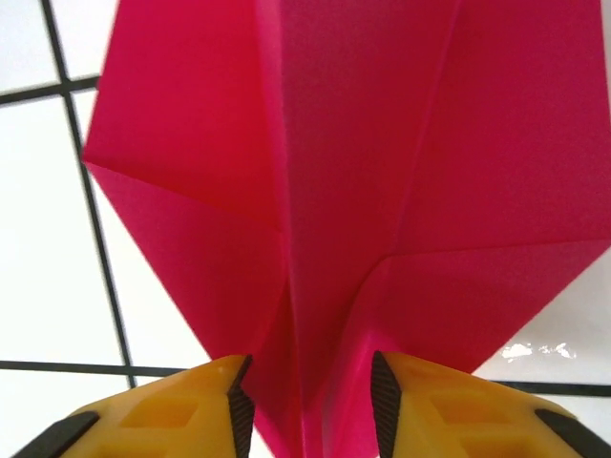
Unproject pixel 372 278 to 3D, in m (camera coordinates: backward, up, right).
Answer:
(-0.099, -0.012, 0.018)

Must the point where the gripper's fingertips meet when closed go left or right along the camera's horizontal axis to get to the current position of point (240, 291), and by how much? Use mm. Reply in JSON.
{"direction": "left", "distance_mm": 20}

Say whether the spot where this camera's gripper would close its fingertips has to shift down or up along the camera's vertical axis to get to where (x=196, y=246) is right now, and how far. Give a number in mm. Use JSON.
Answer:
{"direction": "up", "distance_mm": 31}

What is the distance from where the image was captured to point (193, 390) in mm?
71

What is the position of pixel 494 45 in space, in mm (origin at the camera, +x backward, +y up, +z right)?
(-89, 45, 45)

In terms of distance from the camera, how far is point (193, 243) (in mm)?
102

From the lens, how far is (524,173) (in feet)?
0.31

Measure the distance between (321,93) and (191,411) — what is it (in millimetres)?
74

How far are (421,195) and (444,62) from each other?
33 millimetres

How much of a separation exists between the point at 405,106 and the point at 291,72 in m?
0.03

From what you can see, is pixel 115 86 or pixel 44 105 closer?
pixel 115 86

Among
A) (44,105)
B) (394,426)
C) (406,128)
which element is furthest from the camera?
(44,105)

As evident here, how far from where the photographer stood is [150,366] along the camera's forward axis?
137 mm

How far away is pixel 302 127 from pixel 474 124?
0.142 ft

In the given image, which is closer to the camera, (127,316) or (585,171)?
(585,171)

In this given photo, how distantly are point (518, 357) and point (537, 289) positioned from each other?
21 mm

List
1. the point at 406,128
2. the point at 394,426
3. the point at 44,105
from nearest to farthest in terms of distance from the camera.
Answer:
the point at 394,426
the point at 406,128
the point at 44,105

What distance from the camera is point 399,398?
68mm

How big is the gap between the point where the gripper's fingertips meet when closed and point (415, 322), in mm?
30

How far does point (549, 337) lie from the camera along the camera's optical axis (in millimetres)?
102

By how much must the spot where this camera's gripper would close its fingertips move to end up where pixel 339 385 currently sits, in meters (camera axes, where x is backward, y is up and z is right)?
(-0.006, -0.006, 0.007)

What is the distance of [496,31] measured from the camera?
88mm

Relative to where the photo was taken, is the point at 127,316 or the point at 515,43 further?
the point at 127,316

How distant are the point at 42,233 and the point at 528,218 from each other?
157mm

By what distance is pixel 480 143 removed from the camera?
95 millimetres

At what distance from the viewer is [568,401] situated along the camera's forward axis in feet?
0.34

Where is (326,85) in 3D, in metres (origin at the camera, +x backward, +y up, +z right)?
(-0.089, 0.035, 0.005)
